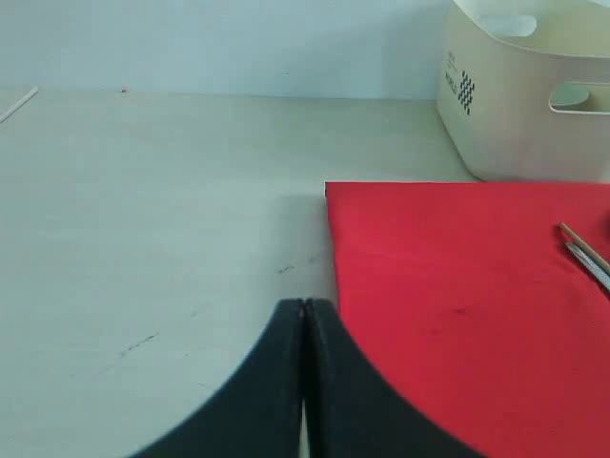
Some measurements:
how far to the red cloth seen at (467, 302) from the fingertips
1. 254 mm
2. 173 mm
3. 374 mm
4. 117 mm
1
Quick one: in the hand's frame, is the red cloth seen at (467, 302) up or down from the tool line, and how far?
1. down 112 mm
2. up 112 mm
1
